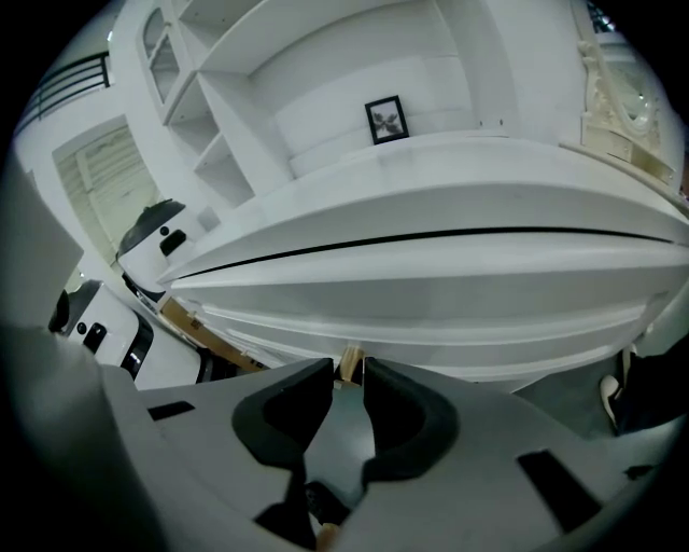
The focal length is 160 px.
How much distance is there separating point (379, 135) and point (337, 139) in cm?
16.1

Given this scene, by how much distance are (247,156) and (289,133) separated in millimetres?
231

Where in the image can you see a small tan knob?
(349, 362)

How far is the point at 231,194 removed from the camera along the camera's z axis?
628mm

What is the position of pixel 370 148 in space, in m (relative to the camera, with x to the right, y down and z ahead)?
(0.076, -0.421, 0.450)

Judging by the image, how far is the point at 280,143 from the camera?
54.4cm

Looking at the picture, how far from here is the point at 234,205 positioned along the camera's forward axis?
64.5 centimetres

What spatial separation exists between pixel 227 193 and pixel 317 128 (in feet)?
1.59

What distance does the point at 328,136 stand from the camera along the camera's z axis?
499mm

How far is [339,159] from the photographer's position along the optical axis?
53.7cm

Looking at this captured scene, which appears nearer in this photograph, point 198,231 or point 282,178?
point 282,178

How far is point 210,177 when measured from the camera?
1.705ft

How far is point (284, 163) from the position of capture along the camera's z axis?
578mm

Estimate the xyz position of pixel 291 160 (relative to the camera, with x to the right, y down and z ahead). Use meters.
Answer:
(-0.240, -0.500, 0.590)

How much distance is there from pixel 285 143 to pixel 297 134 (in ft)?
0.23

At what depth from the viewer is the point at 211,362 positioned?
82.5cm
